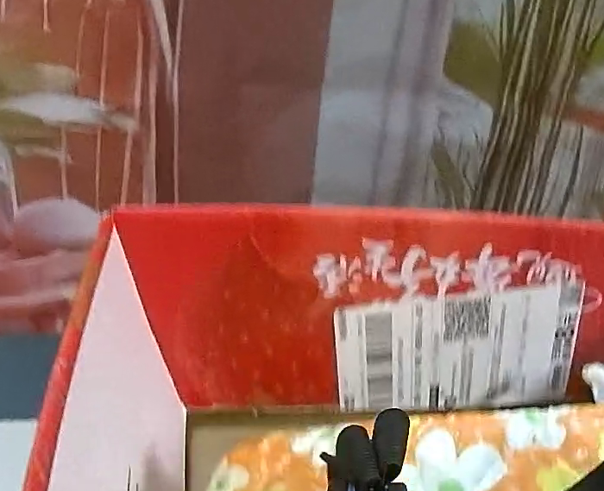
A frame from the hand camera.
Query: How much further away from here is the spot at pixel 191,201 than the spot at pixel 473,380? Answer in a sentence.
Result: From the camera, the spot at pixel 191,201 is more distant than the spot at pixel 473,380 by 191 mm.
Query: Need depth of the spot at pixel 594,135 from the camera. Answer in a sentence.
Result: The picture puts the spot at pixel 594,135 at a depth of 522 mm.
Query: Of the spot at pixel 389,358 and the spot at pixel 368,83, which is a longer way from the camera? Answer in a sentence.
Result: Of the spot at pixel 389,358 and the spot at pixel 368,83, the camera is farther from the spot at pixel 368,83.
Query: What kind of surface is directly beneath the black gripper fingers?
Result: An orange surface with a floral pattern.
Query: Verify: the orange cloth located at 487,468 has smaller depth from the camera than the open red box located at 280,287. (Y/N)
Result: Y.
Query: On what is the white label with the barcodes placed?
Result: On the red side of the box.
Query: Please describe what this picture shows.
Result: The picture shows black gripper fingers in front of an open red box with a white shipping label on its side and an orange floral material inside, against a backdrop printed with a blurry scene.
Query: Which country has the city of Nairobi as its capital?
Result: Nairobi is the capital of Kenya.
